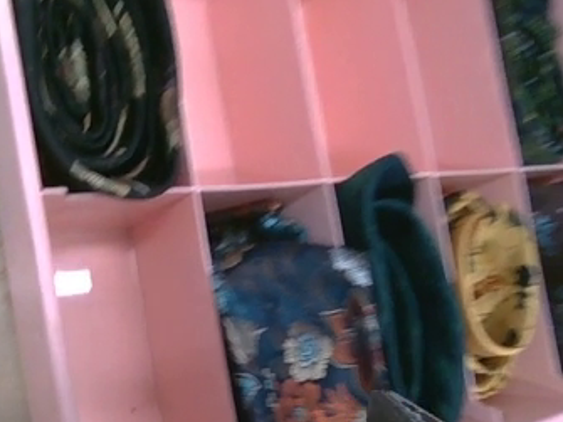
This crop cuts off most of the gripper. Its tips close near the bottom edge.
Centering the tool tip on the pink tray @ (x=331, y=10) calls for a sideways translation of 68 millimetres right.
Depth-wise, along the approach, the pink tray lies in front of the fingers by 231 millimetres.
